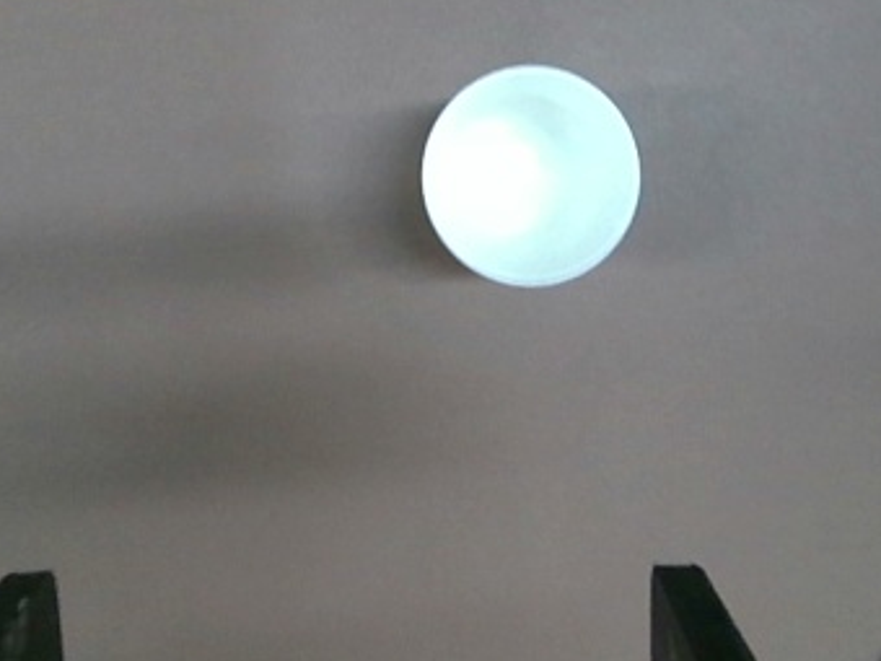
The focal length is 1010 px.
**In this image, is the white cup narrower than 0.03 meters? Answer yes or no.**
No.

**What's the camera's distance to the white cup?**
Approximately 0.399 meters.

